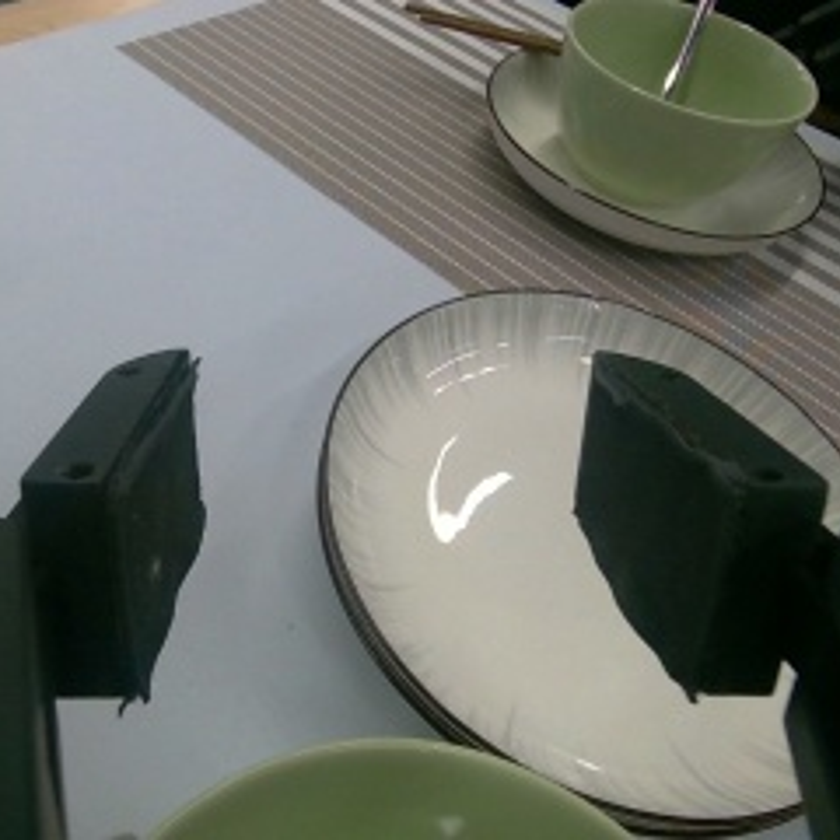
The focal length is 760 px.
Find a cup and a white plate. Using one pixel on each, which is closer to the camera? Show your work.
Cup: at (659, 148), depth ≈ 34.6 cm
White plate: at (495, 631), depth ≈ 22.9 cm
Comparison: 22.9 < 34.6
Closer: white plate
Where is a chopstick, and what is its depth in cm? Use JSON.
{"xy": [537, 43], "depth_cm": 43.0}
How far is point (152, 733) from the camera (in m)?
0.208
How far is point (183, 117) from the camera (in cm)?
39.4
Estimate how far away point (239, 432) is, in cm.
27.5
